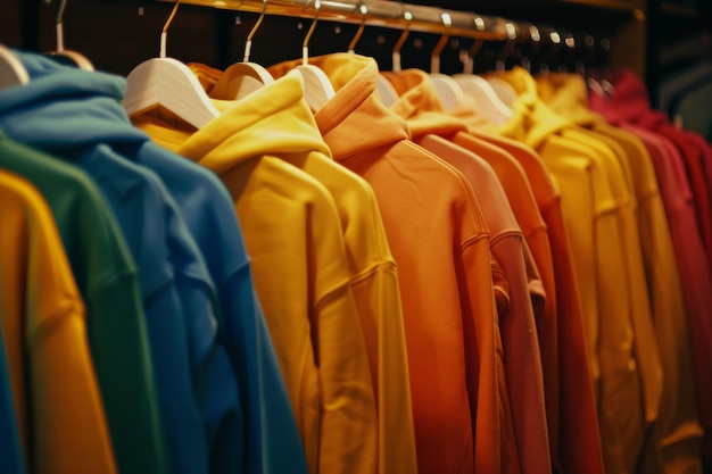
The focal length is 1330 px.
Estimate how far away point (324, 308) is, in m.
1.959
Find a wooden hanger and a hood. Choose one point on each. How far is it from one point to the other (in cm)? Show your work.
Wooden hanger: pixel (382, 82), depth ≈ 233.8 cm
Hood: pixel (257, 127), depth ≈ 197.1 cm
Difference in the image plane ≈ 22.2 cm
Depth difference = 233.8 - 197.1 = 36.7 cm
Straight-line distance = √(difference in the image plane² + depth difference²) = √(22.2² + 36.7²) = 42.9 cm
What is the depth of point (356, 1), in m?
2.299
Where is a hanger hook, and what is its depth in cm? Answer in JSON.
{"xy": [402, 39], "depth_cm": 247.8}
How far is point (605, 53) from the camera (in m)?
3.202
